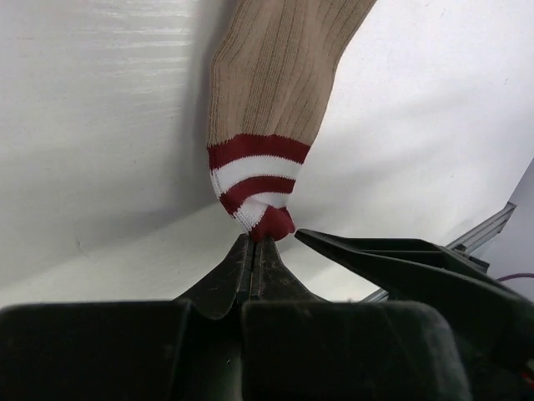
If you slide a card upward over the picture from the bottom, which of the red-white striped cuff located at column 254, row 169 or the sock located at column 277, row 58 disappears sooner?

The red-white striped cuff.

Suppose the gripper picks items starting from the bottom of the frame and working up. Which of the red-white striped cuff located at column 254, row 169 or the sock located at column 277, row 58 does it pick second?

The sock.

